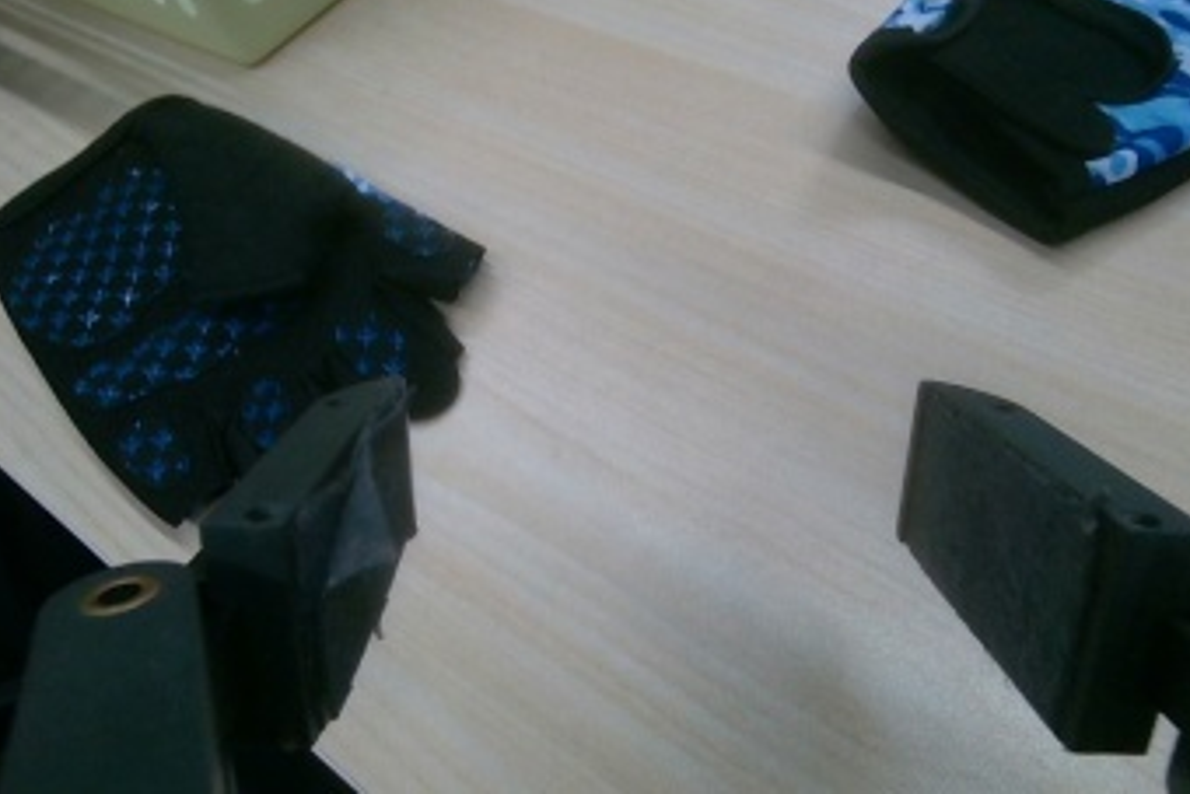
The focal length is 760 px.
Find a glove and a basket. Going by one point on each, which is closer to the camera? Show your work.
Glove: pixel (218, 278), depth ≈ 17.8 cm
Basket: pixel (229, 1), depth ≈ 21.7 cm
Compare the depths: 17.8 < 21.7
Closer: glove
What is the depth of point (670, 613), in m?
0.135
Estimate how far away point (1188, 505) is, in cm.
13.7
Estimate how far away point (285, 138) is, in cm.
20.4
